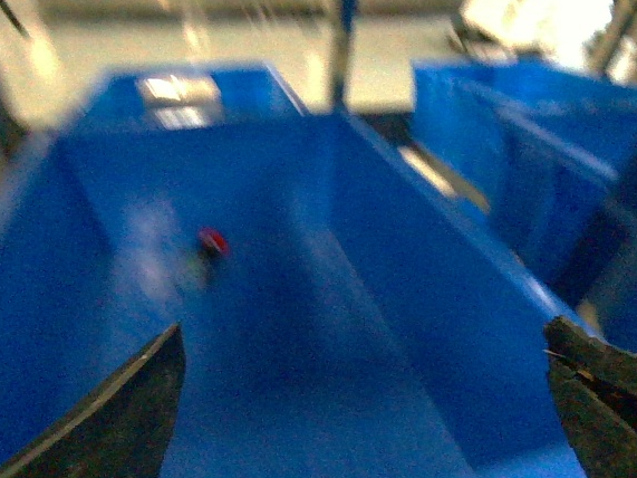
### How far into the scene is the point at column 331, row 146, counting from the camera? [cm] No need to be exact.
The point at column 331, row 146 sits about 58 cm away.

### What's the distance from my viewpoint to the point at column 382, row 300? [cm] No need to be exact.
It's 49 cm away.

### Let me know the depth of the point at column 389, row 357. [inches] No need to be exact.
18 in.

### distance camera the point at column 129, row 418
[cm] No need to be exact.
It's about 8 cm away.

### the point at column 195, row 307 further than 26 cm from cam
Yes

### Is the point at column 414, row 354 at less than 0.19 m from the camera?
No

